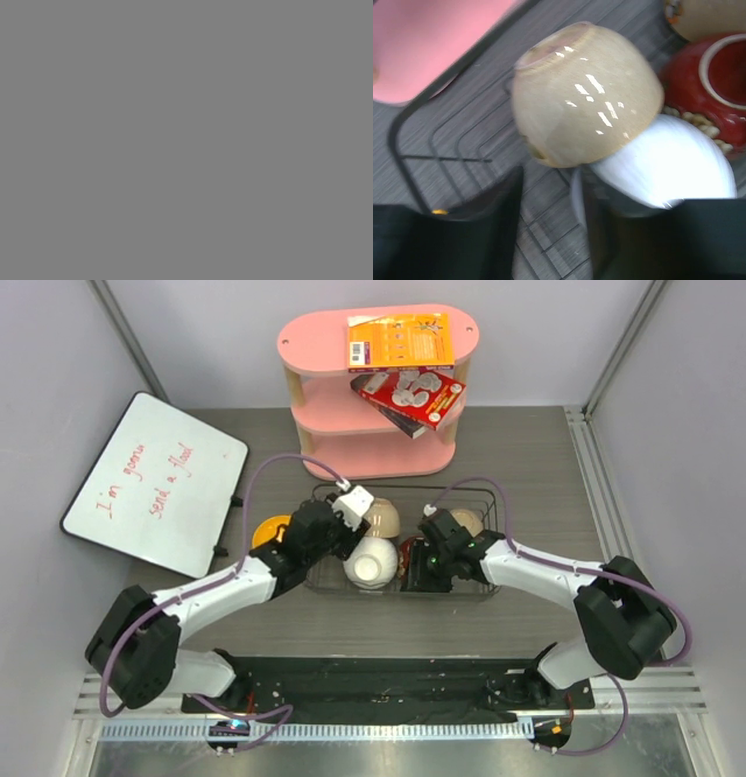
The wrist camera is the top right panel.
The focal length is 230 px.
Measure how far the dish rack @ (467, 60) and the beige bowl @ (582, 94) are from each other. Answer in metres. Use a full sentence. The real-world distance between the dish rack @ (467, 60) and the beige bowl @ (582, 94) is approximately 0.223 m.
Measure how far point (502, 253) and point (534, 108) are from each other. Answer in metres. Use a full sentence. The real-world distance between point (502, 253) and point (534, 108) is approximately 0.086 m.
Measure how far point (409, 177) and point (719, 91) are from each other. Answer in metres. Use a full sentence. The real-world distance between point (409, 177) and point (719, 91) is approximately 0.350 m.
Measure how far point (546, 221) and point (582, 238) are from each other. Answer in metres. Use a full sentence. The real-world distance between point (546, 221) and point (582, 238) is approximately 0.042 m.
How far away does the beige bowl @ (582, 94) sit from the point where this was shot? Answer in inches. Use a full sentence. The beige bowl @ (582, 94) appears at a camera distance of 5.2 in.
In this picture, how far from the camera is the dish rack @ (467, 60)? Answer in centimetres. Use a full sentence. The dish rack @ (467, 60) sits 29.3 cm from the camera.
